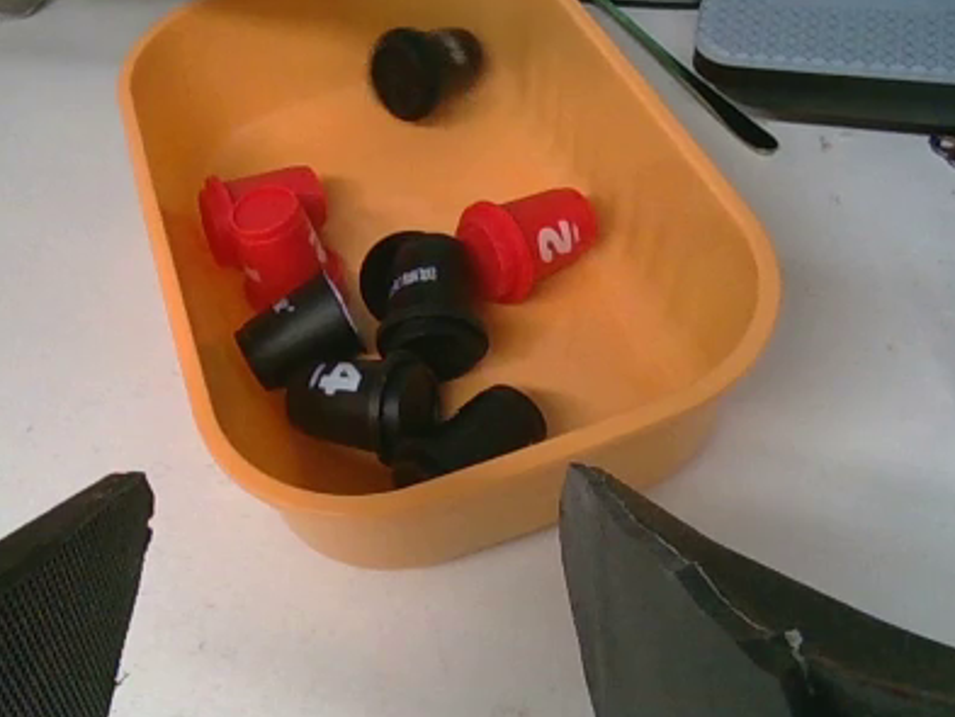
fingertips to the orange basket at pixel [246, 83] along approach axis (centimeters) ... 26.7
the orange basket at pixel [246, 83] lateral offset from jaws (centimeters) ... left: 4.0
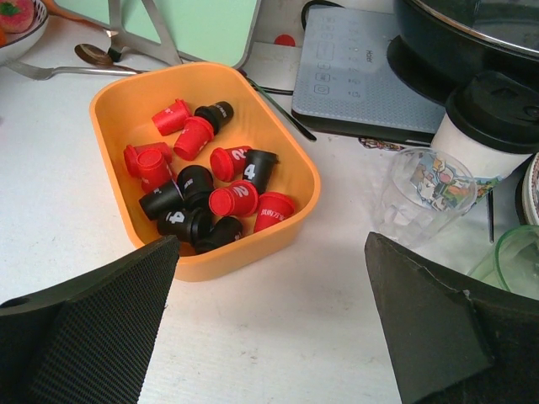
fingertips to the cup at pixel [429, 188] along approach axis (centimeters) ... 13.8
the cup at pixel [429, 188] lateral offset from jaws (centimeters) ... right: 16.1
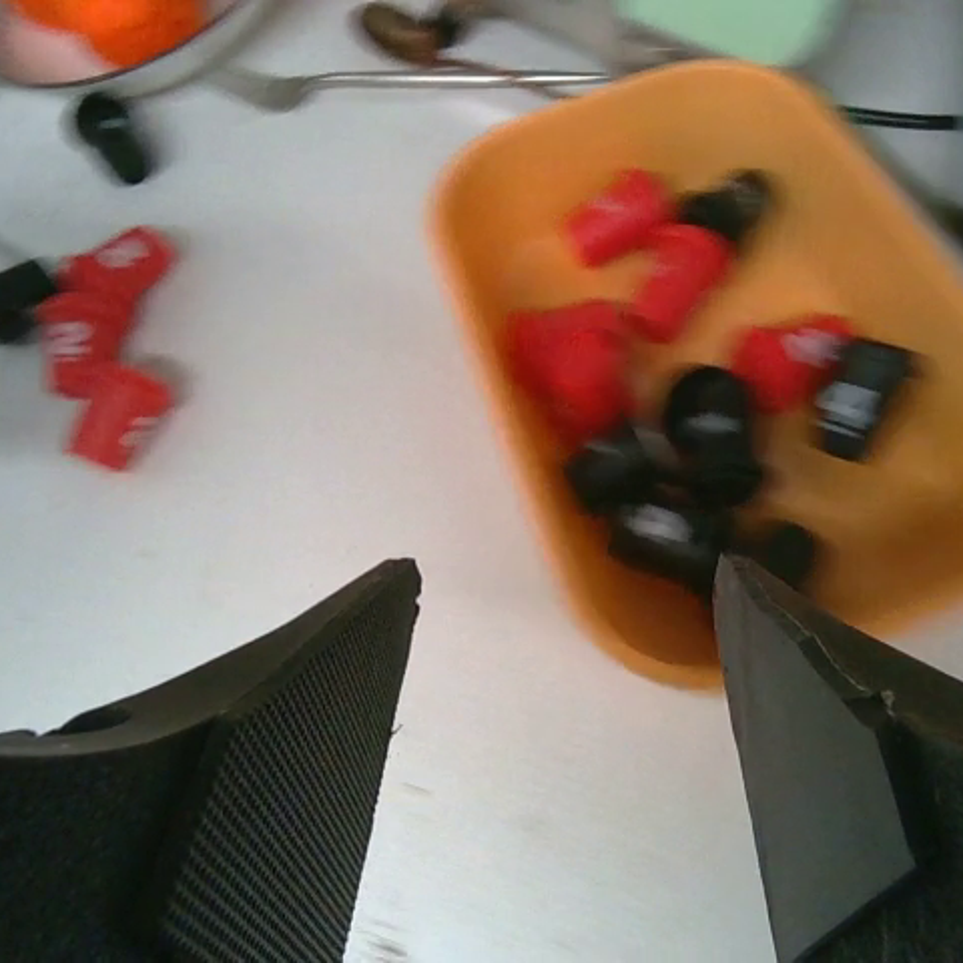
fingertips to the fork at pixel [271, 91] along approach axis (centimeters) ... 37.3
the fork at pixel [271, 91] lateral offset from jaws (centimeters) ... left: 16.1
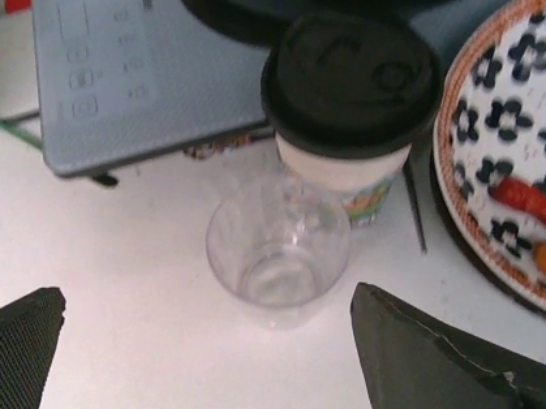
fingertips to the flowered plate at pixel [532, 97] along approach axis (centimeters) ... 17.9
the flowered plate at pixel [532, 97] lateral offset from jaws (centimeters) ... right: 20.0
